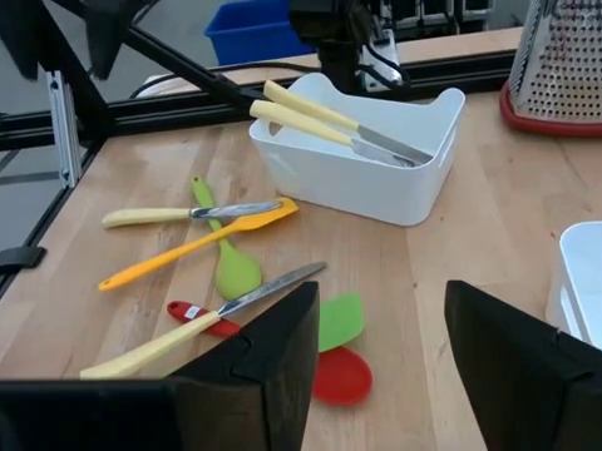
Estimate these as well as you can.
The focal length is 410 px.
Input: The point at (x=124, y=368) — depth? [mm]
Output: 321 millimeters
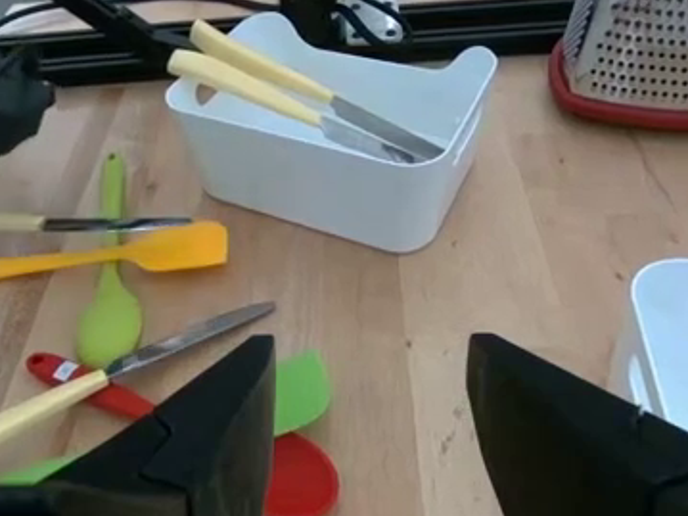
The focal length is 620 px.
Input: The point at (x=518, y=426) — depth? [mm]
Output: 86 millimeters
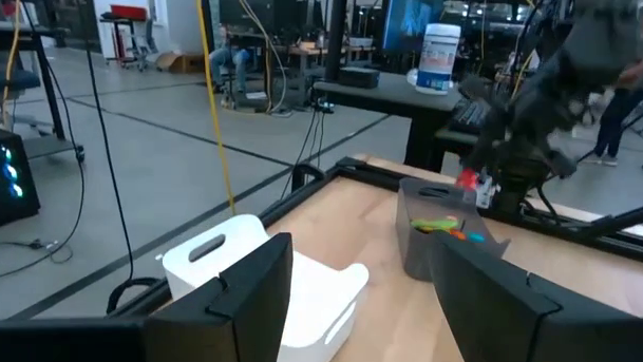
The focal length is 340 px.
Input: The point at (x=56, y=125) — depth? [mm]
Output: 2680 millimeters
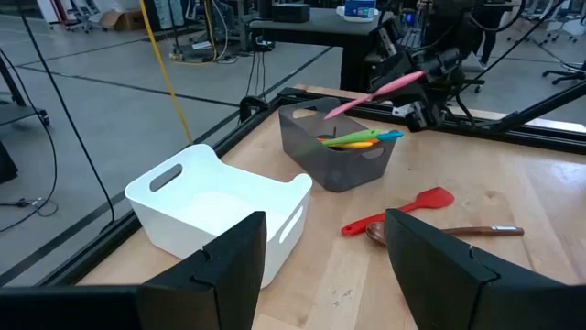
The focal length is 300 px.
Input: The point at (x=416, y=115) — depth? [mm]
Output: 497 millimeters
